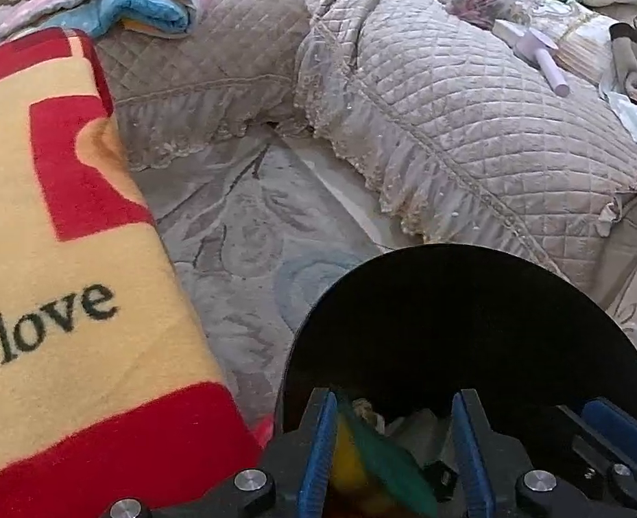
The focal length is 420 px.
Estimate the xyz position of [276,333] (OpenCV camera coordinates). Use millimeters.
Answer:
(-75, 128, 731)

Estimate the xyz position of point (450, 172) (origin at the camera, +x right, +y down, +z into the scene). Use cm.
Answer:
(22.6, -15.5, 70.2)

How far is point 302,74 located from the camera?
1.011 metres

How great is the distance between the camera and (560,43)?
78.1 centimetres

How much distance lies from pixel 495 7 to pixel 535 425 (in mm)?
1009

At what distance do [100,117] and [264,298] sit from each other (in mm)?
559

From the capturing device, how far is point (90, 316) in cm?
14.5

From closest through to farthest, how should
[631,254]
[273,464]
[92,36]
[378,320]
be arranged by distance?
[273,464]
[378,320]
[631,254]
[92,36]

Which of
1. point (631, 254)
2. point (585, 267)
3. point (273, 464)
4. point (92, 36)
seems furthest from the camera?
point (92, 36)

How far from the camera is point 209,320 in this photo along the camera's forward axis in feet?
2.408

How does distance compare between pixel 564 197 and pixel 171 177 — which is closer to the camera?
pixel 564 197

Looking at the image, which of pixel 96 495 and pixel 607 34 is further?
pixel 607 34

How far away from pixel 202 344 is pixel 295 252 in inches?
27.89

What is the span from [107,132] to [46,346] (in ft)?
0.508

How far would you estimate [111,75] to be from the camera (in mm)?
779

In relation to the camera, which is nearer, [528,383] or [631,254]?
[528,383]

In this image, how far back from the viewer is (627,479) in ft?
0.327

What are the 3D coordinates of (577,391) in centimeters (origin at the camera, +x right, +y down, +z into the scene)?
(16.0, 8.1, 21.9)

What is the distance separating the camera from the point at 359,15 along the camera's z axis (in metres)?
0.879

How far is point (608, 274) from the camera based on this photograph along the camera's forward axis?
0.509m

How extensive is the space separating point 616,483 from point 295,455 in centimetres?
10.7

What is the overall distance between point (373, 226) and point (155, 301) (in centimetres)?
80.4

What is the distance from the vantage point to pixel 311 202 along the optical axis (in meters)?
0.970
